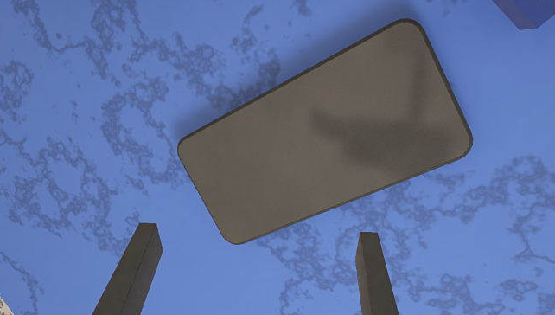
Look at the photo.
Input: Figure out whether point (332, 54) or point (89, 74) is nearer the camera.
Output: point (332, 54)
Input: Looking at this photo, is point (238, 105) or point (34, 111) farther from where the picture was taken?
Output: point (34, 111)
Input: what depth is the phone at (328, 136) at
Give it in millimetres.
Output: 218
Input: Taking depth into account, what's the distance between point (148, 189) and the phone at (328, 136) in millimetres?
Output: 132
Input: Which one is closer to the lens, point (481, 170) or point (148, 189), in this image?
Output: point (481, 170)
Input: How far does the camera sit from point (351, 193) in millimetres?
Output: 223
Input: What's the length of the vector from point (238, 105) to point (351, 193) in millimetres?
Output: 83
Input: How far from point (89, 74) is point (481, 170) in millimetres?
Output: 241
